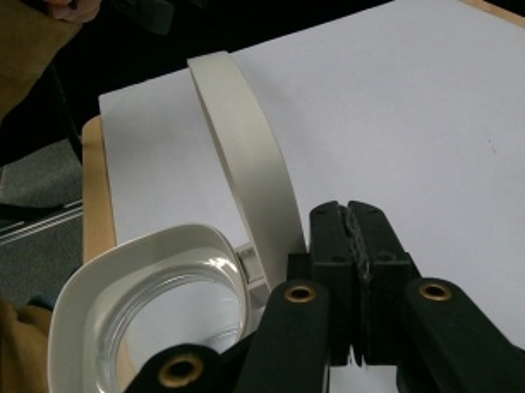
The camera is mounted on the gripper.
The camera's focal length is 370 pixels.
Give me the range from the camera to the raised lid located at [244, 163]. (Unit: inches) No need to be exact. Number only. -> 4
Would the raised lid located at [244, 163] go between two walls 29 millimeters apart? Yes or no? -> Yes
